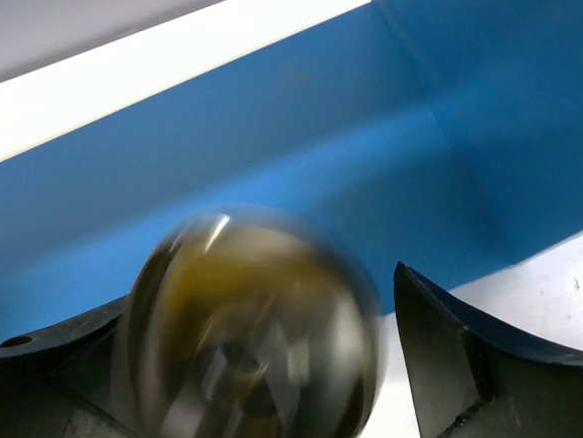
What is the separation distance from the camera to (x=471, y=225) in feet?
0.689

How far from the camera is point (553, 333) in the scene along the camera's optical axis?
0.197 metres

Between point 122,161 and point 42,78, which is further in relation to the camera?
point 42,78

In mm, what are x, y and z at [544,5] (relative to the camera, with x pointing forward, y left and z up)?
(109, -72, 61)

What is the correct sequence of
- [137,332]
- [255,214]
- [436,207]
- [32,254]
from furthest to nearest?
[32,254] → [255,214] → [436,207] → [137,332]

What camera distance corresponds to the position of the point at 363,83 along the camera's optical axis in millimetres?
246

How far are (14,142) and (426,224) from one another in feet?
0.972

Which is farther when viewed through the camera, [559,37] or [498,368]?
[559,37]

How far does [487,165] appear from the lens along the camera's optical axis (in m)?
0.190

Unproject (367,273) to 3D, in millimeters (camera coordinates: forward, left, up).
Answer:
(216, -42, -30)

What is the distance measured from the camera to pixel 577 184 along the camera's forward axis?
12.5cm

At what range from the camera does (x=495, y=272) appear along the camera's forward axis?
210mm

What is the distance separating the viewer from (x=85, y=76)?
11.91 inches

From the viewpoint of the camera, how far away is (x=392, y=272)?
21.4cm

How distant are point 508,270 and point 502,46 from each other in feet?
0.404

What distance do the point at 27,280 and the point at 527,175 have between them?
28.9 centimetres

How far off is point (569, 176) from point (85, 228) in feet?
0.864

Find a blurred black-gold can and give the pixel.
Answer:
(247, 335)
